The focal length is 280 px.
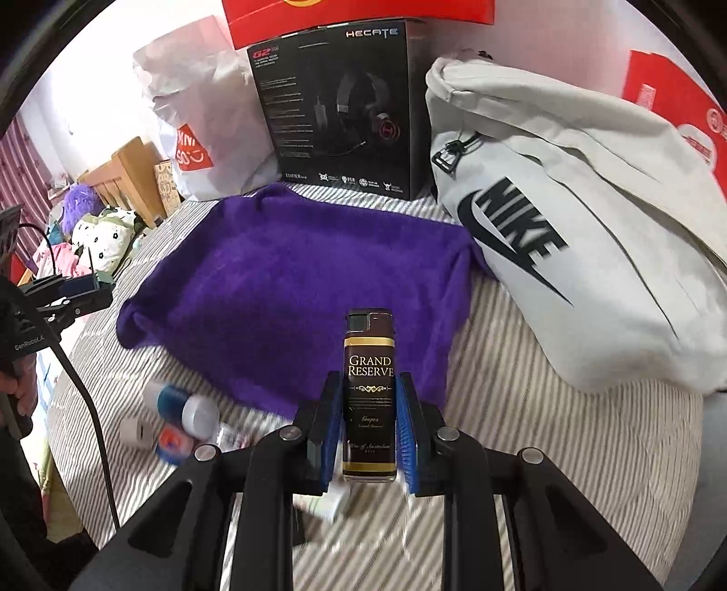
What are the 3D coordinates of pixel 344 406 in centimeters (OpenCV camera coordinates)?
(-1.1, 4.1, 11.3)

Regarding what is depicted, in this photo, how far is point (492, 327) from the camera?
0.234m

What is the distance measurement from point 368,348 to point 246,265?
0.773ft

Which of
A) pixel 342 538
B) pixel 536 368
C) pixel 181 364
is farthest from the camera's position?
pixel 181 364

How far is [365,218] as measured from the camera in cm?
28.1

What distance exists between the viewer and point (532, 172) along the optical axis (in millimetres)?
175

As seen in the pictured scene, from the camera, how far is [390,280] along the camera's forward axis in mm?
264

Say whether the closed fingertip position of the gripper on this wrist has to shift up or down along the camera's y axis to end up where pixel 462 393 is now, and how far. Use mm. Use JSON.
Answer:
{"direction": "down", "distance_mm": 29}

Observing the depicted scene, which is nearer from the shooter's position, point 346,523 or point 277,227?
point 346,523

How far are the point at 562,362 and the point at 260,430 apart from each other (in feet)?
0.829

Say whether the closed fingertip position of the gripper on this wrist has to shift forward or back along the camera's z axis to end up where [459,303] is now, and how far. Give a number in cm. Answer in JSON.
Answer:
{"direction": "forward", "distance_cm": 8.0}

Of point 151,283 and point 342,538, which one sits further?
point 151,283

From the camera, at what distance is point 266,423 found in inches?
7.97

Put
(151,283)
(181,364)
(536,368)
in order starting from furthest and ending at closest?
(151,283) → (181,364) → (536,368)

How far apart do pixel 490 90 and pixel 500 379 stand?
0.777 feet

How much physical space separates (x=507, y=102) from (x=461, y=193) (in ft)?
0.341

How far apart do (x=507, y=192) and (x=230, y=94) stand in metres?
0.361

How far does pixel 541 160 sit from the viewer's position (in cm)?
16.8

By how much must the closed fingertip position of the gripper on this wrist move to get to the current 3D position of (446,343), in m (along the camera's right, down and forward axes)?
(0.053, -0.012, 0.061)

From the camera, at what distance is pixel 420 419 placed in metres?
0.082

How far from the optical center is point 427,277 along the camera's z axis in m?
0.258

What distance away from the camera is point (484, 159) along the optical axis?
216mm

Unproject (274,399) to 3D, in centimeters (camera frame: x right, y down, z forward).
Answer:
(-6.5, 6.1, 17.6)

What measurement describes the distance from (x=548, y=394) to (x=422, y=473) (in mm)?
188

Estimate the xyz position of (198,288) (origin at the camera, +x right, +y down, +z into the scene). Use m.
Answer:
(-0.205, -0.025, 0.290)

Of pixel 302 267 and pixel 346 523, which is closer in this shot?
pixel 346 523

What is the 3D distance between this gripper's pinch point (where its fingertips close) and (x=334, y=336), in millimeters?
114
